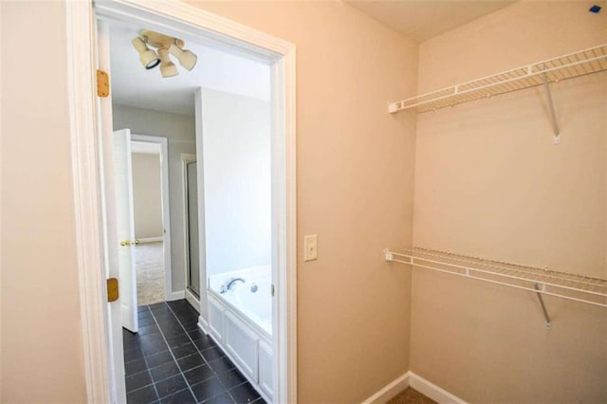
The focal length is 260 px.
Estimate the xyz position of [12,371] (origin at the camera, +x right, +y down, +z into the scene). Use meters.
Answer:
(-0.86, 0.50, 0.78)

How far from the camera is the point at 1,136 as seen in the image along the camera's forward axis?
75 cm

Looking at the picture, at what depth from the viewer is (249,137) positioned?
303 cm

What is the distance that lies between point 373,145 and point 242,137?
181 cm

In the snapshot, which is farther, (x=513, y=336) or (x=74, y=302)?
(x=513, y=336)

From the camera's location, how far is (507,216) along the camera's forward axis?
147 centimetres

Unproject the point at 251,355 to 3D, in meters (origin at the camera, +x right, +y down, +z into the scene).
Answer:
(-0.40, 1.19, 2.04)

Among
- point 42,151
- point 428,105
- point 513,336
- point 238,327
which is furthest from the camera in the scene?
point 238,327

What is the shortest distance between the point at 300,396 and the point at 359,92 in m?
1.69

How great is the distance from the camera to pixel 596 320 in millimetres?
1238

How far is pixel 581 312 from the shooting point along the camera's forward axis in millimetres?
1271

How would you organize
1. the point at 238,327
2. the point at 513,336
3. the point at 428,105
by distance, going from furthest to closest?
the point at 238,327 > the point at 428,105 > the point at 513,336

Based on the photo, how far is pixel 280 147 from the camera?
1.25 metres

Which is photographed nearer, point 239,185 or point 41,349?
point 41,349

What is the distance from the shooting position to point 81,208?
2.70 feet

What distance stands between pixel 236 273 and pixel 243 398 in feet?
4.02

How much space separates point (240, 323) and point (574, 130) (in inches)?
95.8

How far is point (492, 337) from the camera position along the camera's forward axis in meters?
1.56

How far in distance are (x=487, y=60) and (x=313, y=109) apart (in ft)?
3.56

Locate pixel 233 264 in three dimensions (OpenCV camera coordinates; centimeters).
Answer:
(-78, 70, 295)

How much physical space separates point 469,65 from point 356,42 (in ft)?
2.36

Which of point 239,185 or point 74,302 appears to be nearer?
point 74,302

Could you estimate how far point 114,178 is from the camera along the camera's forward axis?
99cm
